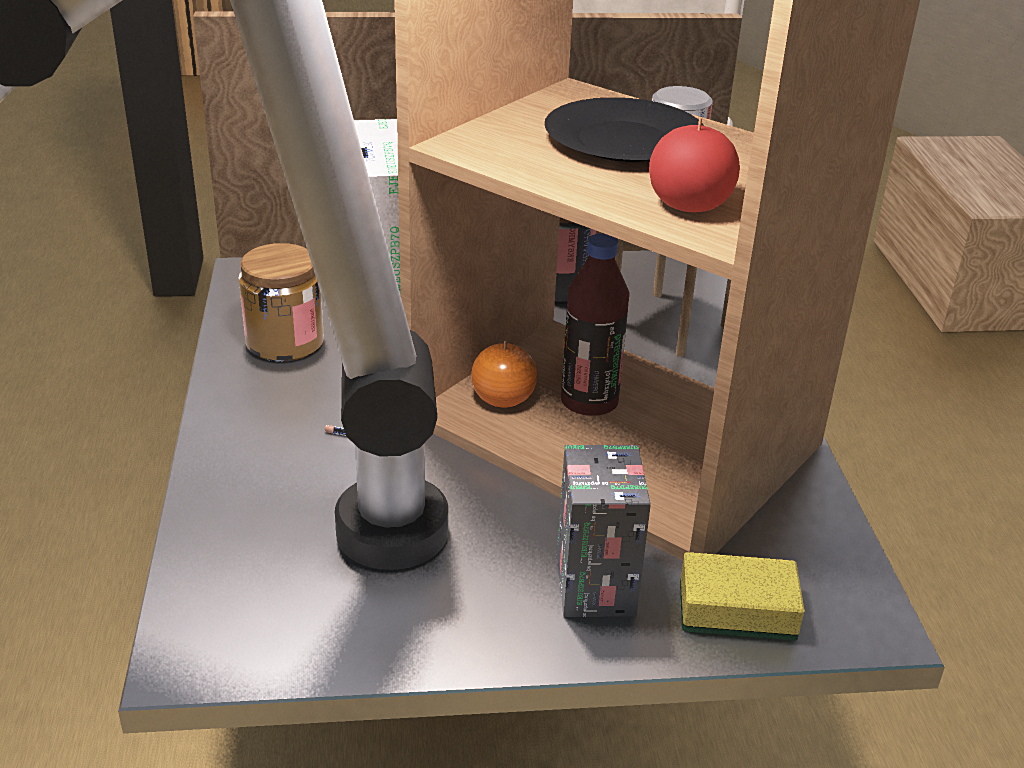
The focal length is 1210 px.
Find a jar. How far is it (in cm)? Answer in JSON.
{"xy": [280, 302], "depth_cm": 131.5}
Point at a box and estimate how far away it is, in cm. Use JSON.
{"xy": [602, 530], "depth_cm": 99.2}
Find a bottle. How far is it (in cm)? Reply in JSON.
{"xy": [595, 331], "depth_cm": 121.6}
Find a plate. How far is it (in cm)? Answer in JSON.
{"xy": [615, 126], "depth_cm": 115.1}
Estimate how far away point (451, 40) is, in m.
1.09
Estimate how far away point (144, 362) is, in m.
2.44
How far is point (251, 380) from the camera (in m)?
1.33
